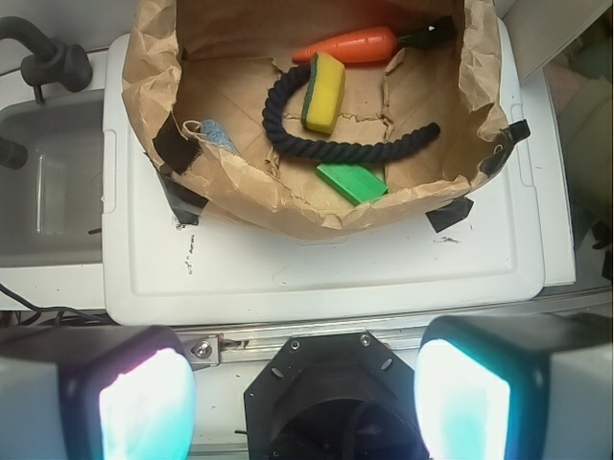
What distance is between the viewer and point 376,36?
0.280 meters

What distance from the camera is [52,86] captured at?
1.052 feet

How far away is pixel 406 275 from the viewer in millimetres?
286

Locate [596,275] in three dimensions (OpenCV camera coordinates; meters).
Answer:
(0.320, 0.043, 0.302)

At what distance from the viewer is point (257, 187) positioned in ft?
0.557

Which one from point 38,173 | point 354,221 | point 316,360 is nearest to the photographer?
point 354,221

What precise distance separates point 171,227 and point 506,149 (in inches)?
10.52

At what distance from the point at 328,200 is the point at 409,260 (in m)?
0.091

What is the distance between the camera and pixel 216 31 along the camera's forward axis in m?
0.279

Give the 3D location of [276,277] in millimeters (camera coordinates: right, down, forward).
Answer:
(-14, 39, 288)

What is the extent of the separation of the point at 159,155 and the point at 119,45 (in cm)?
22.9

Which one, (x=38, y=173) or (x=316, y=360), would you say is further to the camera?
(x=38, y=173)

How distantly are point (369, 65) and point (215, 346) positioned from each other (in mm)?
302

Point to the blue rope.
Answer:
(337, 151)

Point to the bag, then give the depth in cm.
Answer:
(289,207), 16.5 cm

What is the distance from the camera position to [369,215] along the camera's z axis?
0.163 m

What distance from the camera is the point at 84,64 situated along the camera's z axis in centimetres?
31.1

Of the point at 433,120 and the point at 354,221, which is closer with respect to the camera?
the point at 354,221

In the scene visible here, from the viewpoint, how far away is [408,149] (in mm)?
278
